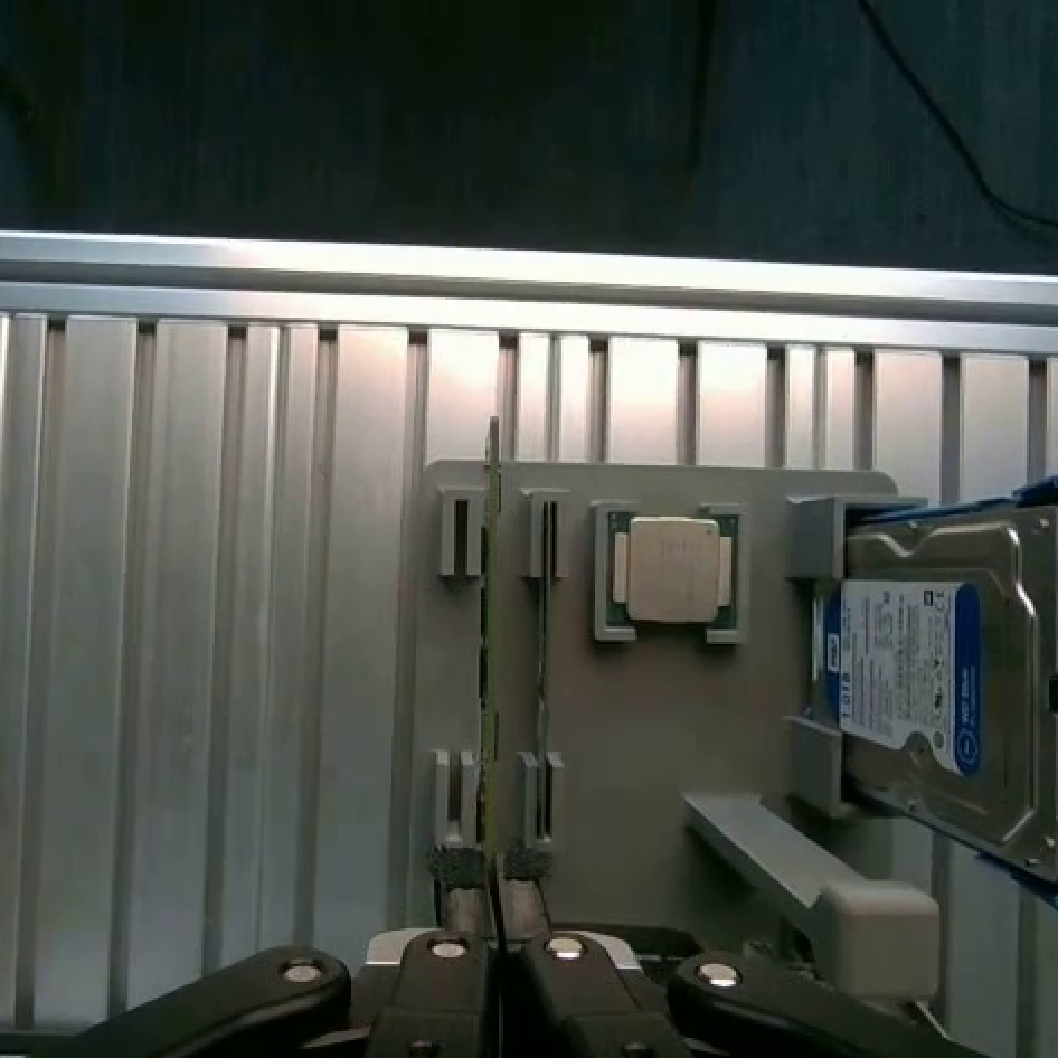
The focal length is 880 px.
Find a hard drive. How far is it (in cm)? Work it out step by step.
Pixel: (974, 703)
Endpoints: (974, 506), (974, 846)
Span in the image = 846 − 506 = 340 px
Physical span ≈ 10.3 cm
Distance = focal length × physical span / span in the image = 880 × 10.3 / 340 = 26.7 cm
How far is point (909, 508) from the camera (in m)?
0.34
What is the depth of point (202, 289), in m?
0.39
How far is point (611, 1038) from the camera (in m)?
0.08
